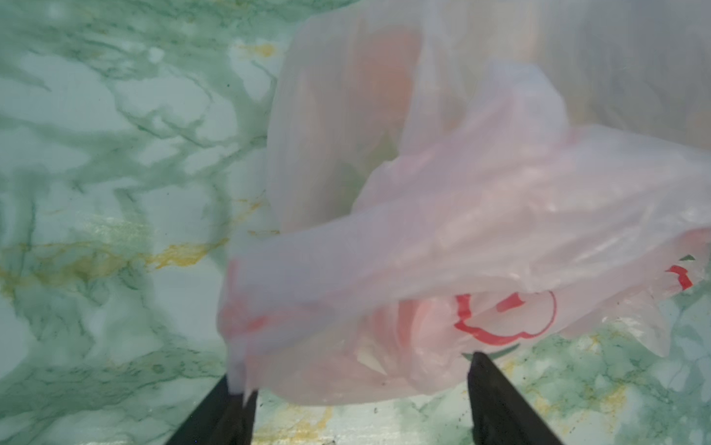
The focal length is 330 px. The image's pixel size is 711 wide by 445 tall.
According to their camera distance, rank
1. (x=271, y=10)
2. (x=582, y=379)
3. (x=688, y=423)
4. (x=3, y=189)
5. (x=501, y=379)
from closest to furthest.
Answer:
(x=501, y=379), (x=3, y=189), (x=271, y=10), (x=582, y=379), (x=688, y=423)

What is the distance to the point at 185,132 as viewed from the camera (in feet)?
0.57

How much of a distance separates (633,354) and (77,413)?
0.39 m

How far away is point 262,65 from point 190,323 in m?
0.14

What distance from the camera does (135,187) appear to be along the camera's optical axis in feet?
0.54

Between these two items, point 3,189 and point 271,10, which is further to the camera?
point 271,10

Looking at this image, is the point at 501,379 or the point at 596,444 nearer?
the point at 501,379

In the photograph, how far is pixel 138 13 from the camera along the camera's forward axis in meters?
0.17

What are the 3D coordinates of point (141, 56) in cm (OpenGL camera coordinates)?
(-11.3, 8.3, -16.7)

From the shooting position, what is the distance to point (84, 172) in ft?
0.52

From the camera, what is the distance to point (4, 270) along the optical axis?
0.15 m

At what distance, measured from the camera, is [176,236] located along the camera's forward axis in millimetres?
172

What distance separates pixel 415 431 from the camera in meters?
0.22

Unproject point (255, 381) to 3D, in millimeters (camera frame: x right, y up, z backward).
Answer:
(-24, -35, -84)

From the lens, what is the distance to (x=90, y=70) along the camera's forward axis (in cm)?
15.9

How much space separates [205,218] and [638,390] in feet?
1.21

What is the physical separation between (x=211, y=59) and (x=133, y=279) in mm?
115

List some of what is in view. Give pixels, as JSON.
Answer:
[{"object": "film", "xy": [533, 164]}]
